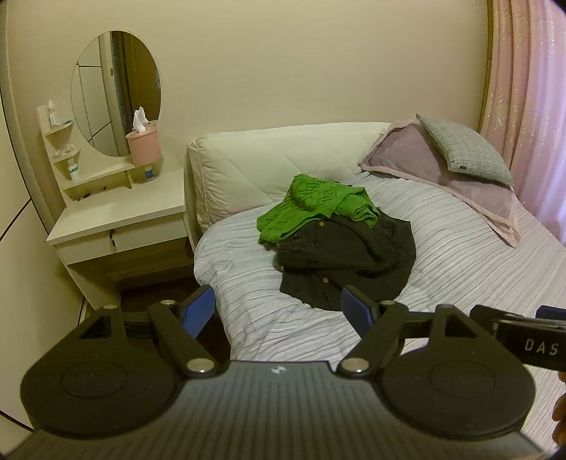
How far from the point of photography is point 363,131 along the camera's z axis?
110.0 cm

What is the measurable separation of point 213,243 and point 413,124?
1055mm

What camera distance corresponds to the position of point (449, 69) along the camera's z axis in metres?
1.150

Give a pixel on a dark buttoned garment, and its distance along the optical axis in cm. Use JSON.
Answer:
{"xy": [346, 262], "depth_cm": 65.1}

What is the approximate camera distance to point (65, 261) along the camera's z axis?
79.1cm

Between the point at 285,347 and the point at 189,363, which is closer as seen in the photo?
the point at 189,363

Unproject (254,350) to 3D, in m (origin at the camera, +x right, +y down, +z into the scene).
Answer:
(-0.051, 0.256, 0.526)

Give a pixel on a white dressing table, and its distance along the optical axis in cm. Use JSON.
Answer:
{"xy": [116, 208], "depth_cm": 84.3}

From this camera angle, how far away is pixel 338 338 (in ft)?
1.799

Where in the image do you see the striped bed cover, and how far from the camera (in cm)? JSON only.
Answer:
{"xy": [460, 269], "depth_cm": 61.2}

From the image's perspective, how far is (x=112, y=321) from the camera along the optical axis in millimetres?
75

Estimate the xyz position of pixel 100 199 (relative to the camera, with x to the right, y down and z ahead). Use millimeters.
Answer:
(-721, -123, 910)

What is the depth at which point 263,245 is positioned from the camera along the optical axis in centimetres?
80.3

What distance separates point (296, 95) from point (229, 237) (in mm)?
667

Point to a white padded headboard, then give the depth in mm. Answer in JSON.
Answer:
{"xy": [269, 155], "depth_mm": 992}

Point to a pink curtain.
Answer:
[523, 106]

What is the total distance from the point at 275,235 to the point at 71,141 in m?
0.913

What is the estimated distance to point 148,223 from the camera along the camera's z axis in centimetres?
83.7

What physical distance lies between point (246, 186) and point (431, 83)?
3.990 feet

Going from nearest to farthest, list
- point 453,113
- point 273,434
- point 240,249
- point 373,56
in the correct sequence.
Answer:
point 273,434 < point 240,249 < point 373,56 < point 453,113

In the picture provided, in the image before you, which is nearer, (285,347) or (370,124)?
(285,347)

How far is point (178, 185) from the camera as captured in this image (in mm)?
956

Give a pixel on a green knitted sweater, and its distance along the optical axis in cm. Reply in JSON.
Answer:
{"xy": [311, 201], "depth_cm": 77.3}
